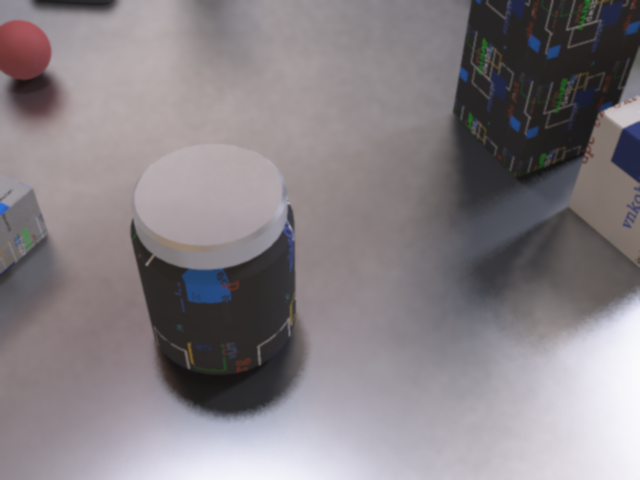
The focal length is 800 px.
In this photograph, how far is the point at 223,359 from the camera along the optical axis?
38.4 centimetres

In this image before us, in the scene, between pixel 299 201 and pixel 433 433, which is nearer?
pixel 433 433

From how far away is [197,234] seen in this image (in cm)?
33.6

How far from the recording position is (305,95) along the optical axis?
558mm

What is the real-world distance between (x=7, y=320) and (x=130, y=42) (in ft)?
0.86

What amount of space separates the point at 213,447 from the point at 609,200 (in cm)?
25.7

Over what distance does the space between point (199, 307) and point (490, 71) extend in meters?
0.25

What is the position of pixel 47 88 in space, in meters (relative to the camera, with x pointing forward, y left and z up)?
(0.560, 0.191, 0.106)

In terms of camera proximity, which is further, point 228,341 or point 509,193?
point 509,193

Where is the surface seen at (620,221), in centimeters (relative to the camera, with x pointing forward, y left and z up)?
(45.0, -16.9, 1.0)

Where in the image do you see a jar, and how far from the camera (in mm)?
(216, 257), 335 mm

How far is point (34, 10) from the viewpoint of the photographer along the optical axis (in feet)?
2.06

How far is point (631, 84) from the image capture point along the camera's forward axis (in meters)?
0.57

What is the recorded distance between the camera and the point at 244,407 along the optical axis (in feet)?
1.27

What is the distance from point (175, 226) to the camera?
1.112 ft

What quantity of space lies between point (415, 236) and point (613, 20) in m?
0.16

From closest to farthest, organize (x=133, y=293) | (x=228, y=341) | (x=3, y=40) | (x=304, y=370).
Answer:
(x=228, y=341), (x=304, y=370), (x=133, y=293), (x=3, y=40)

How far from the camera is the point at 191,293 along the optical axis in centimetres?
34.8
